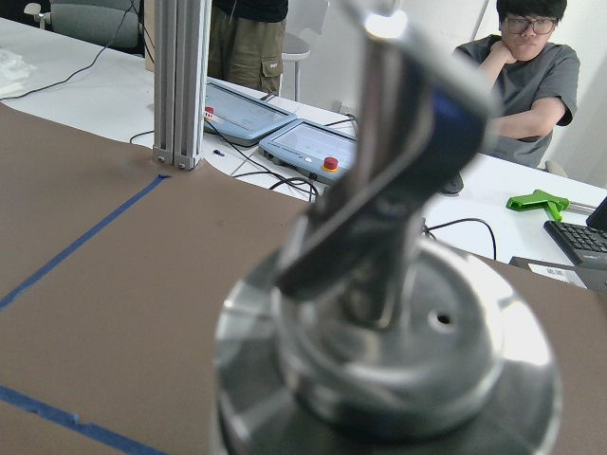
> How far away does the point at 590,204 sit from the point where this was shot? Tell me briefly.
Seen from the camera, the point at 590,204 lies at a depth of 105.7 cm.
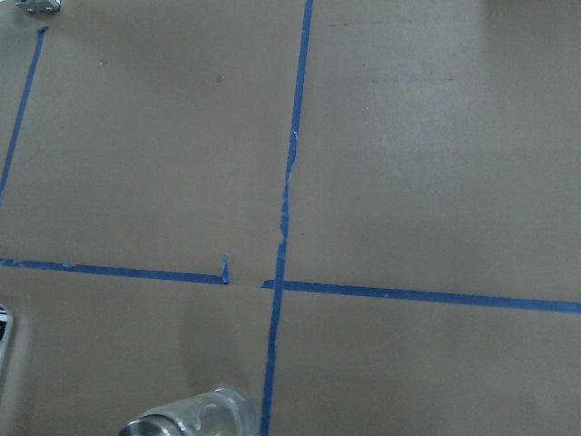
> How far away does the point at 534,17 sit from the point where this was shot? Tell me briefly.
Seen from the camera, the point at 534,17 lies at a depth of 46.8 cm.
